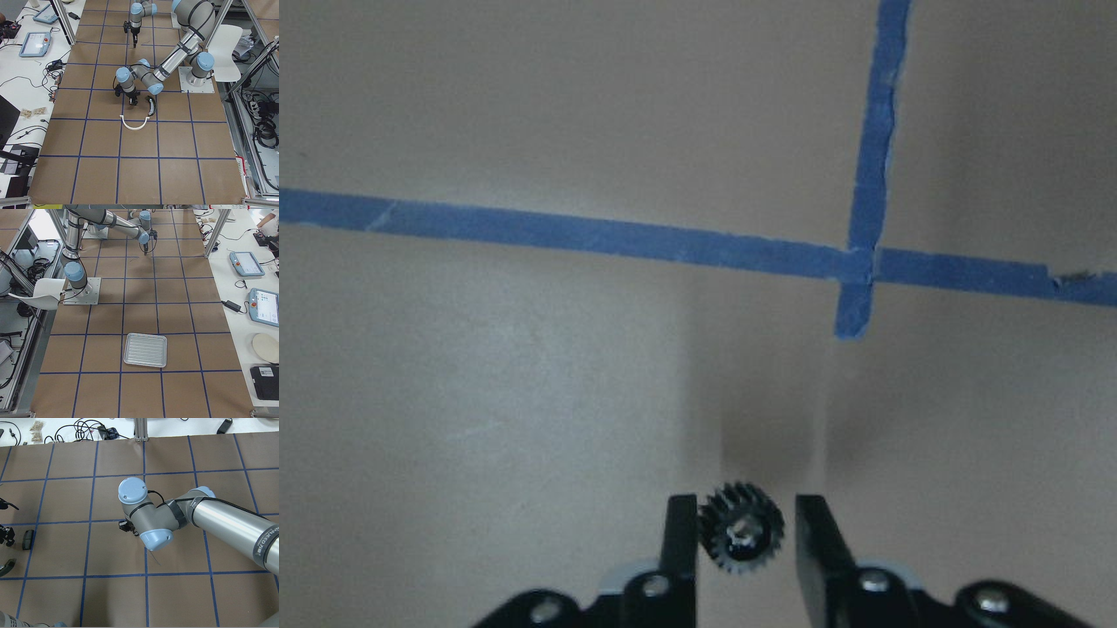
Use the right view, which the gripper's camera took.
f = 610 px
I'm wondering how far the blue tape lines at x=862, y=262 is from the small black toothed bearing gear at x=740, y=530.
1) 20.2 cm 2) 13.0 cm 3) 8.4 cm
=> 3)
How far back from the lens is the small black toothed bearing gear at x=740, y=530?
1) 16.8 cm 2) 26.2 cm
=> 1)
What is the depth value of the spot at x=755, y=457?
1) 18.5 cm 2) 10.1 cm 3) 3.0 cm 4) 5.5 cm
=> 1)
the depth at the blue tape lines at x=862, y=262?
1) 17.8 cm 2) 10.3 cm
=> 1)
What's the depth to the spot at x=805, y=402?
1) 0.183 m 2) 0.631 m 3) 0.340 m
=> 1)
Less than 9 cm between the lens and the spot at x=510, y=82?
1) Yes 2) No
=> 2)
